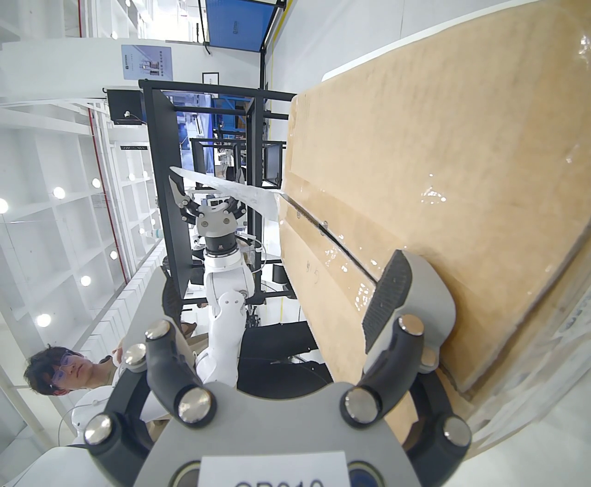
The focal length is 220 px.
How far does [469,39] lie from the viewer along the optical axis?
0.07 metres

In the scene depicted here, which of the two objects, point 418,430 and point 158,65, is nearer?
point 418,430

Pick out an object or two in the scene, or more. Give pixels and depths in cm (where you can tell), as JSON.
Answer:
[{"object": "box", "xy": [438, 184], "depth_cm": 9.4}, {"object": "tape", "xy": [231, 187]}]

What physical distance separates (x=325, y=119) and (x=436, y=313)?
173mm

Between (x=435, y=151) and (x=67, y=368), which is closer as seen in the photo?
(x=435, y=151)

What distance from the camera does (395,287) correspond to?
0.09 m

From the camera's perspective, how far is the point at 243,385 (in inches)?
31.99

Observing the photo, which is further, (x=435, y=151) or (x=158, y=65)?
(x=158, y=65)

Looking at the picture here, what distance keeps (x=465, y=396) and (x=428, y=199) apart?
83 millimetres

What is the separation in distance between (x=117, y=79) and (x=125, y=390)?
4262 mm

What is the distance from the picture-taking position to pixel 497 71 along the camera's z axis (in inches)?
2.56

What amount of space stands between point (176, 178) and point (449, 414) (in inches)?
17.01

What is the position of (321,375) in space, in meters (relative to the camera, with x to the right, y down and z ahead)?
(0.122, 0.529, 0.897)

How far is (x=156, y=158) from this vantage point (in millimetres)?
689

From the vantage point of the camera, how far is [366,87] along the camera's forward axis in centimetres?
13.3

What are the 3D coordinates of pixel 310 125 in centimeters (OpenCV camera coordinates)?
(1.9, -11.5, 21.5)

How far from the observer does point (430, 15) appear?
842 millimetres

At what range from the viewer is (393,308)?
0.265 feet
